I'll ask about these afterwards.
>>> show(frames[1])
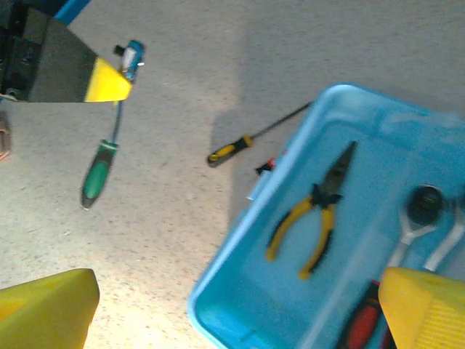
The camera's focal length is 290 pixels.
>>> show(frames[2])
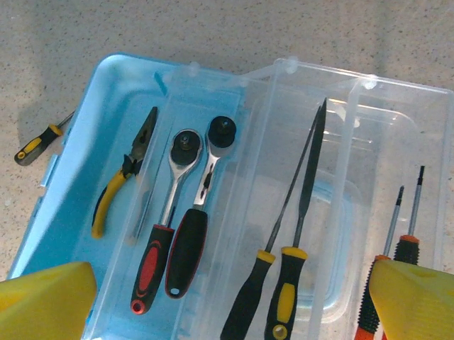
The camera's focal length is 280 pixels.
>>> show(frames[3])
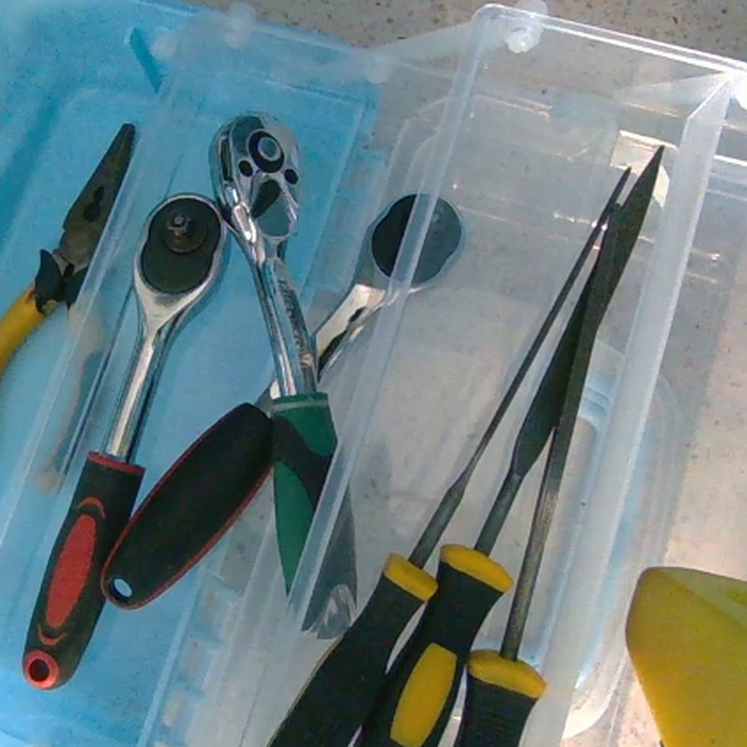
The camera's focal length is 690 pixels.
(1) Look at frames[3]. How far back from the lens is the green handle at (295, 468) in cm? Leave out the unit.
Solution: 18.6
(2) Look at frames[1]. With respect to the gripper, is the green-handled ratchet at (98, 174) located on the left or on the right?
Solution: left
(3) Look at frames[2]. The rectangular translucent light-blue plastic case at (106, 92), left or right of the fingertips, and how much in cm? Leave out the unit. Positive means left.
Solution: 13.3
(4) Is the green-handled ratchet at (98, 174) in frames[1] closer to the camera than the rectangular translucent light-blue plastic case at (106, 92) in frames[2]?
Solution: Yes
